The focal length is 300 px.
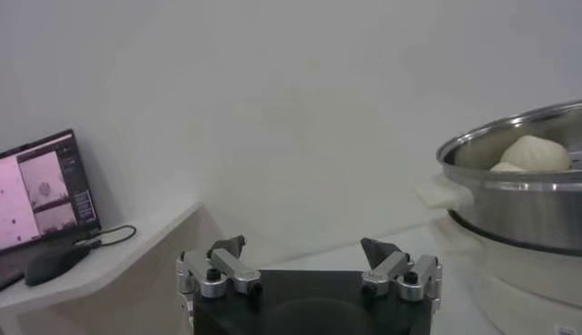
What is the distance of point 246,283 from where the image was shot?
149mm

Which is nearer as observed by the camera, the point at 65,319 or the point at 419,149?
the point at 419,149

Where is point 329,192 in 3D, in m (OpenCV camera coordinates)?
(0.086, 0.055, 0.693)

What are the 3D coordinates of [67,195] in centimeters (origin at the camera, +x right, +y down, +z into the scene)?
(-54.5, 6.4, 71.8)

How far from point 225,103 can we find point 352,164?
12.60 inches

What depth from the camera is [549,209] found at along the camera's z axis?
0.819 ft

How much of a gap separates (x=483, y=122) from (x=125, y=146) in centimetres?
82.0

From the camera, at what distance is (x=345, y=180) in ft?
2.25

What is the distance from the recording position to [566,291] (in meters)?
0.27

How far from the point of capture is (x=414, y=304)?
143mm

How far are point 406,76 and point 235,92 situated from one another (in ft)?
1.23

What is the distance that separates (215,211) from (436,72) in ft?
1.93

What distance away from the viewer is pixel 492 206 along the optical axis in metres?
0.29

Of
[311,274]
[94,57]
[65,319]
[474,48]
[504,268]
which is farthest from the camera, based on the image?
[65,319]

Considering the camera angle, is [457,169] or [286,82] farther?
[286,82]

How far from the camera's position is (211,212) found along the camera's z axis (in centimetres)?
73.8

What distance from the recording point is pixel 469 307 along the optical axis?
417 millimetres

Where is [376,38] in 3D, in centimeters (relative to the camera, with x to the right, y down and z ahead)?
(17.5, -27.1, 62.2)

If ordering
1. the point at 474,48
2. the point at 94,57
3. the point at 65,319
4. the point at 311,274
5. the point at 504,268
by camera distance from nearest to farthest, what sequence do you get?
1. the point at 311,274
2. the point at 504,268
3. the point at 474,48
4. the point at 94,57
5. the point at 65,319

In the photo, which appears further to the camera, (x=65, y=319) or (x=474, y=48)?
(x=65, y=319)

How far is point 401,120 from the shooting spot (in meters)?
0.65

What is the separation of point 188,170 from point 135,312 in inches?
17.31

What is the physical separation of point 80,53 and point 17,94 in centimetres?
20.8
